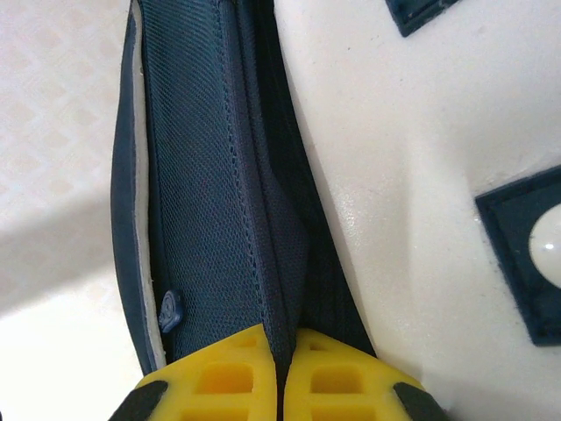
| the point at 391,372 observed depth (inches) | 3 |
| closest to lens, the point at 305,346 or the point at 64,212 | point at 305,346 |
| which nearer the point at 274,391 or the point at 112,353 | point at 274,391 |
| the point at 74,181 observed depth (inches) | 20 |
